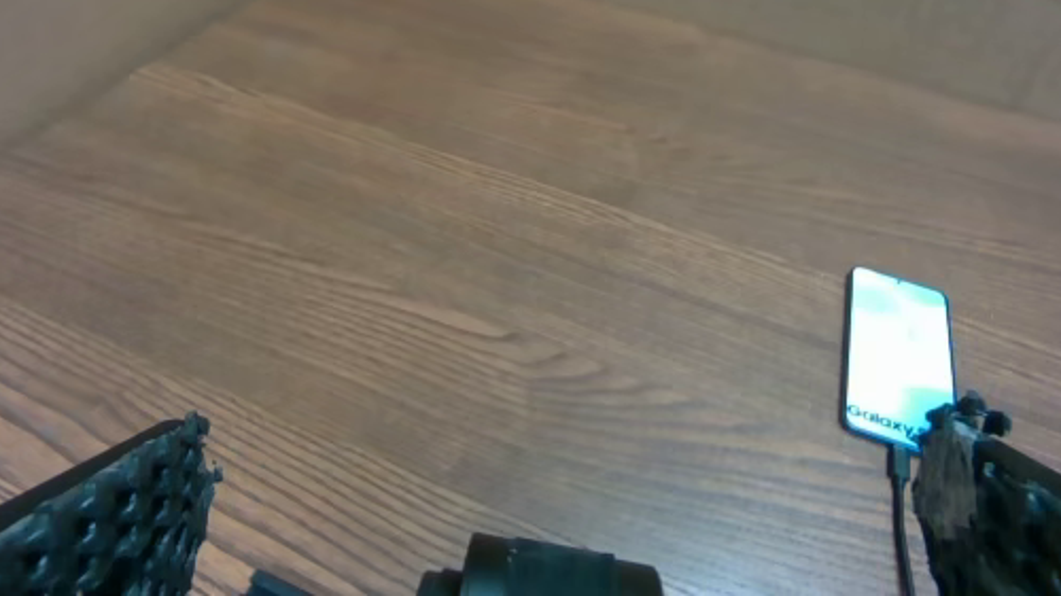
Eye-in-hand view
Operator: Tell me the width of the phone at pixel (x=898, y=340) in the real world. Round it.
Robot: about 8 cm
